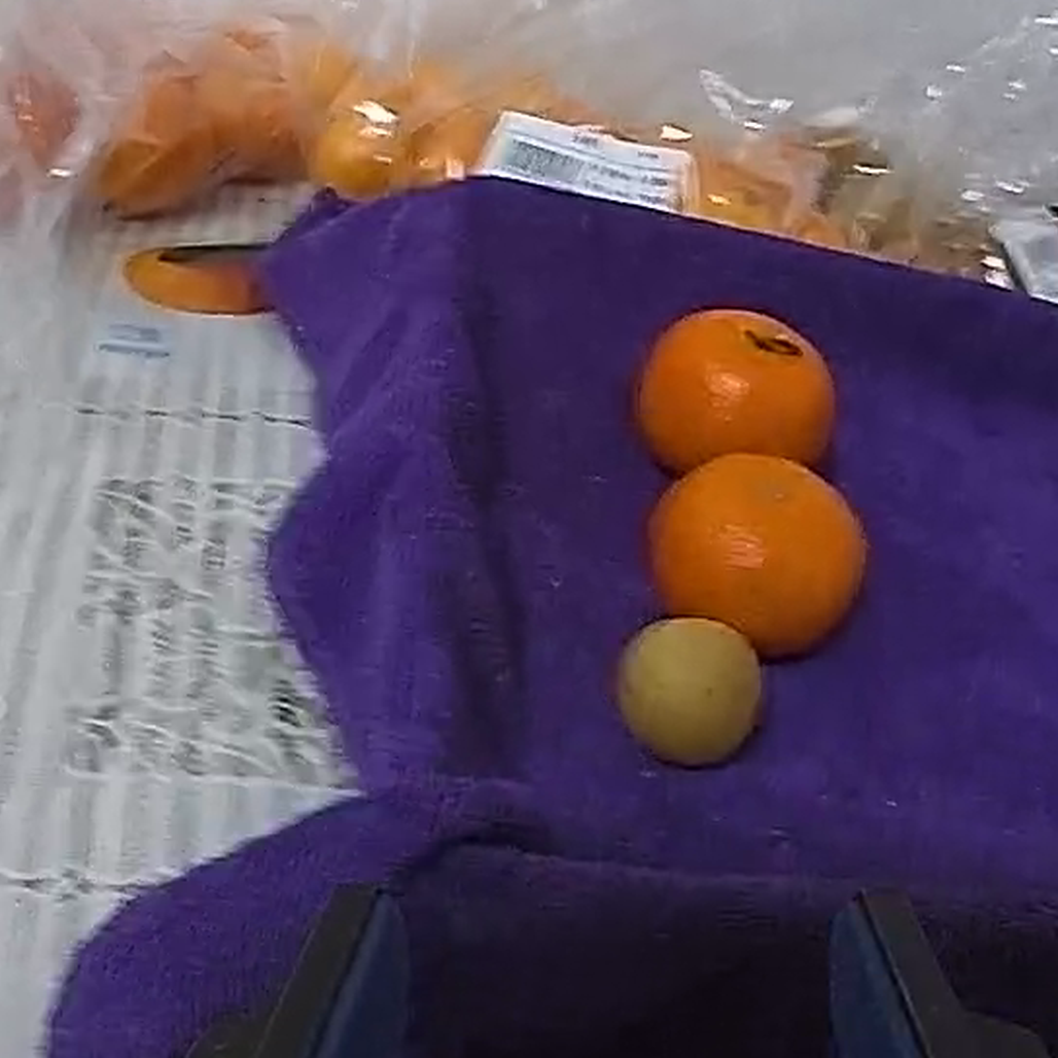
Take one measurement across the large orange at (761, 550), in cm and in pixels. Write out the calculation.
True size ~ 4.0 cm
Edges: (659, 502), (854, 595)
Size in pixels = sqrt((854 - 659)**2 + (595 - 502)**2) = 216 px
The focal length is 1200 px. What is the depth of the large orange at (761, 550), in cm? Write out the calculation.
Depth = focal length * true size / size in pixels = 1200 * 4.0 / 216 = 22.2 cm
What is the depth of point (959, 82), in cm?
37.3
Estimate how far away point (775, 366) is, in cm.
24.7
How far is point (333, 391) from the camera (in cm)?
25.1
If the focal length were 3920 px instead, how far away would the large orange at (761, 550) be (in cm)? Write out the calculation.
Depth = focal length * true size / size in pixels = 3920 * 4.0 / 216 = 72.6 cm
